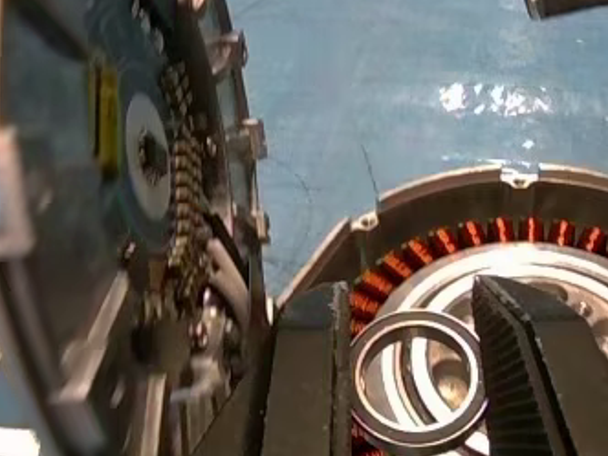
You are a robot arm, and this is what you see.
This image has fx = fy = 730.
distance from camera to the spot at (x=414, y=86) (centimeters) = 29
distance from camera to the spot at (x=425, y=202) (centimeters) = 16
distance from camera to the spot at (x=458, y=8) (centimeters) = 34
distance from camera to the spot at (x=33, y=33) (centimeters) = 7
distance from camera to the spot at (x=594, y=429) (centimeters) = 6
distance from camera to the spot at (x=312, y=198) (centimeters) = 24
